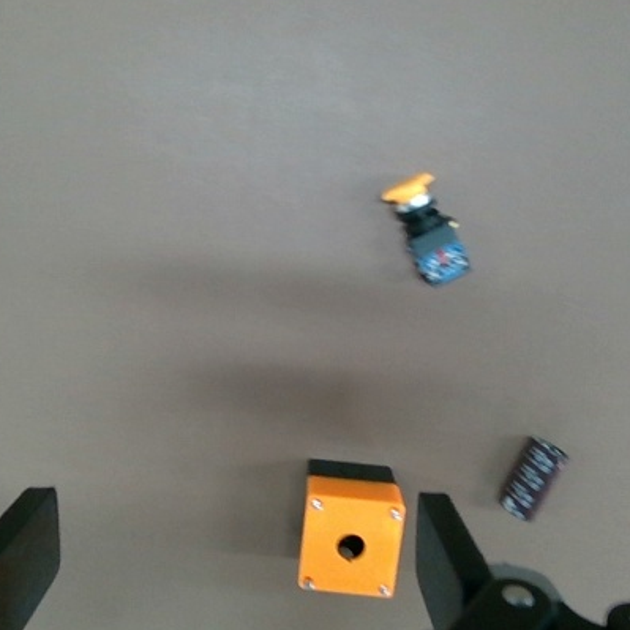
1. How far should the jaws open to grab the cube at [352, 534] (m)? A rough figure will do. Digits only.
0.08
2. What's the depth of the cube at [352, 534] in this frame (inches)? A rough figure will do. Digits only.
18
